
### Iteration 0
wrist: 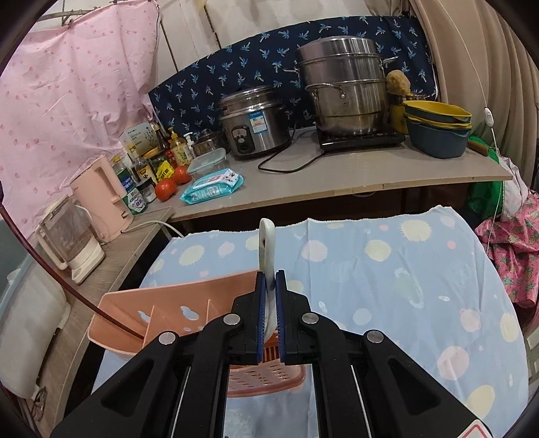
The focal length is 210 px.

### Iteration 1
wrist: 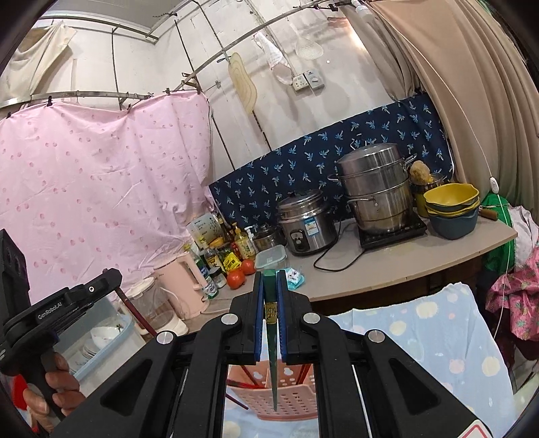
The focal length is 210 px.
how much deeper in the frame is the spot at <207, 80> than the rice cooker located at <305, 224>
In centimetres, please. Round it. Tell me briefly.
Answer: 27 cm, approximately.
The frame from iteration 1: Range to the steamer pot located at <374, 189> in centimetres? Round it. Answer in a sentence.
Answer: Its depth is about 66 cm.
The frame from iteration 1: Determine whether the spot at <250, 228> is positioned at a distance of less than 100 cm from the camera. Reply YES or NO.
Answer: NO
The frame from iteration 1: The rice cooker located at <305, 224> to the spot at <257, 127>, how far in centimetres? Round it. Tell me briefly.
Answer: Around 71 cm, point to point.
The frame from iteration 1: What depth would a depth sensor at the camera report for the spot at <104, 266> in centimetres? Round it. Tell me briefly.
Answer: About 61 cm from the camera.
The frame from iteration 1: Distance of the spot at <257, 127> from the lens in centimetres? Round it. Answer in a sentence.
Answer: The depth is 119 cm.
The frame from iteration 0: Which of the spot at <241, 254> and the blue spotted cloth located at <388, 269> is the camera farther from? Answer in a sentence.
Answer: The spot at <241, 254> is deeper.
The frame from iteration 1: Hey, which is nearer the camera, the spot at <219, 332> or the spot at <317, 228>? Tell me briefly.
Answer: The spot at <219, 332>, by the look of it.
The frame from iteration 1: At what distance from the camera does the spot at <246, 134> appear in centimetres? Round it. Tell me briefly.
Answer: Roughly 123 cm from the viewpoint.
